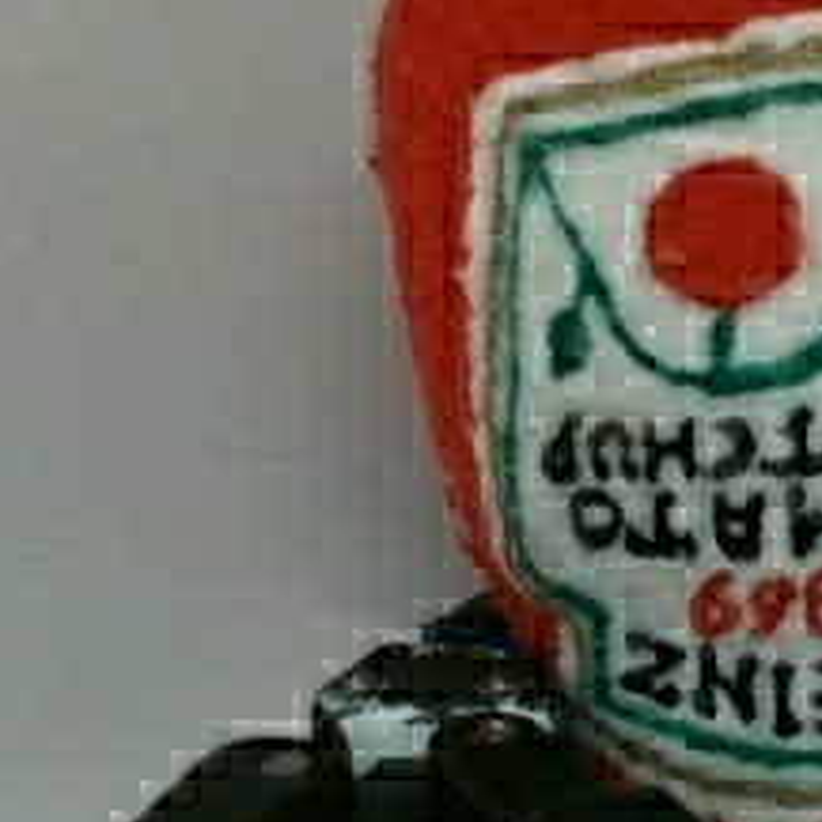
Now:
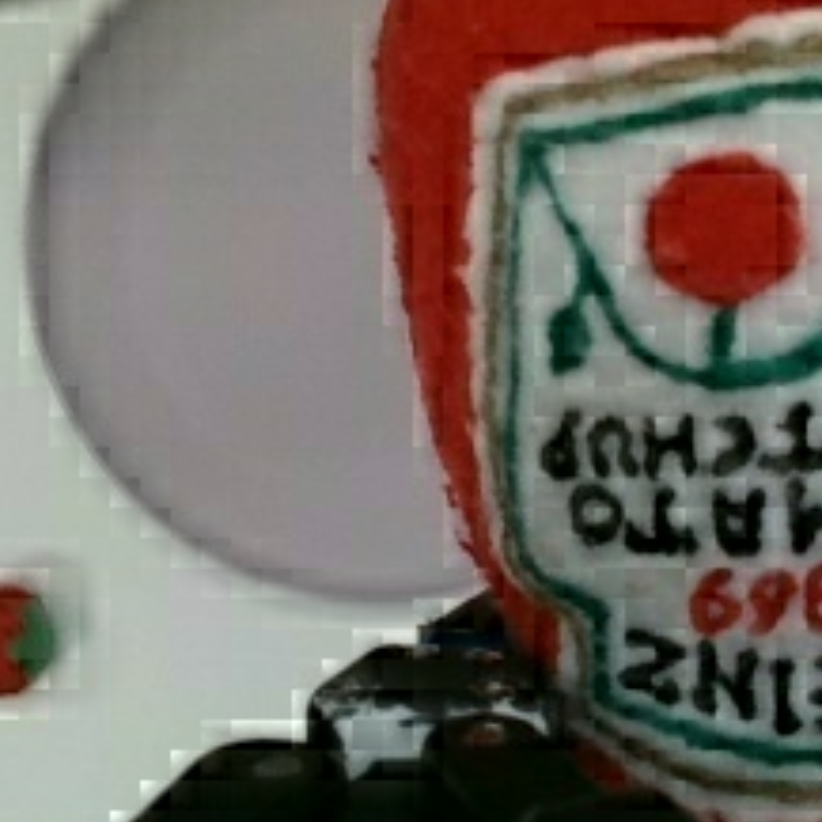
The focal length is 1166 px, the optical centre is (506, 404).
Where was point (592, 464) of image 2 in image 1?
moved
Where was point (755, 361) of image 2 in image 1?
moved
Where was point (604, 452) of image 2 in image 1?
moved
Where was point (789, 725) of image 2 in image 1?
moved
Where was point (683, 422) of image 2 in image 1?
moved
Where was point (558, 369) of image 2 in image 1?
moved
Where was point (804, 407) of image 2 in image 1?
moved
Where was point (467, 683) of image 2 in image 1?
on the gripper
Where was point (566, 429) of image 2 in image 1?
moved
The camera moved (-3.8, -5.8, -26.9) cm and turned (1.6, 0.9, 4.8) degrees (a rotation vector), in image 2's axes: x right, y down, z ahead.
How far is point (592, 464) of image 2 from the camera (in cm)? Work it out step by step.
Match in image 1: it moved, so can't triangulate
Depth by eye ≈ 12.5 cm
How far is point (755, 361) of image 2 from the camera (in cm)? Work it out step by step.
Match in image 1: it moved, so can't triangulate
Depth by eye ≈ 12.3 cm
